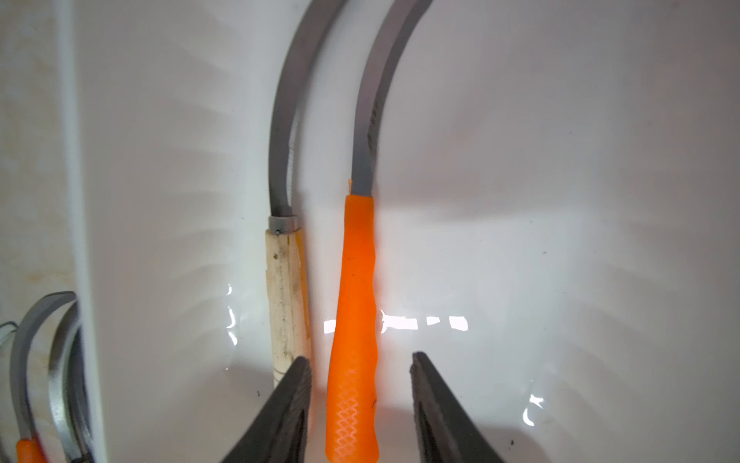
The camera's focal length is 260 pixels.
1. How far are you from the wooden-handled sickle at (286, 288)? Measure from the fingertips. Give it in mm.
about 70 millimeters
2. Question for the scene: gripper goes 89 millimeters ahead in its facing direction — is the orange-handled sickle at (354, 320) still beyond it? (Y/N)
N
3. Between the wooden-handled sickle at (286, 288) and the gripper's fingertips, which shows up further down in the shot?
the gripper's fingertips
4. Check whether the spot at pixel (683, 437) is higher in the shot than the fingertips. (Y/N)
N
